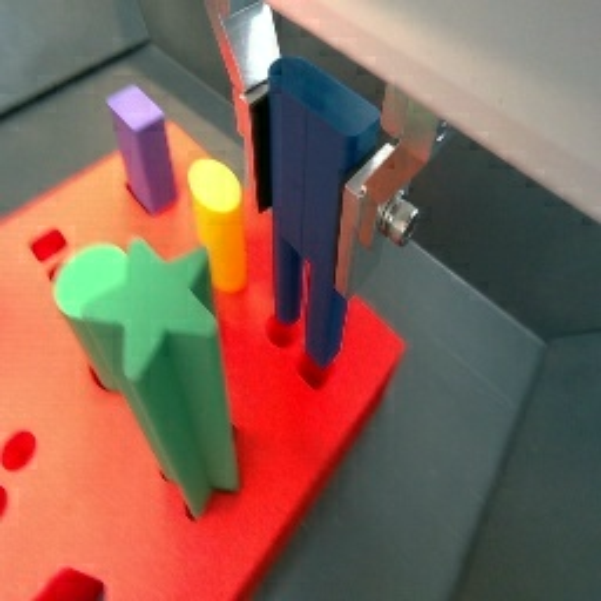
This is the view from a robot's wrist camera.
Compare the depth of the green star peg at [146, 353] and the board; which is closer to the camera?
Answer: green star peg
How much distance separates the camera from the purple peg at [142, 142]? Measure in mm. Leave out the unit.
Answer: 216
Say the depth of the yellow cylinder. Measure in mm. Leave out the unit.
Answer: 190
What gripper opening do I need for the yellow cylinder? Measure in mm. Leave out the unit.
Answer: 24
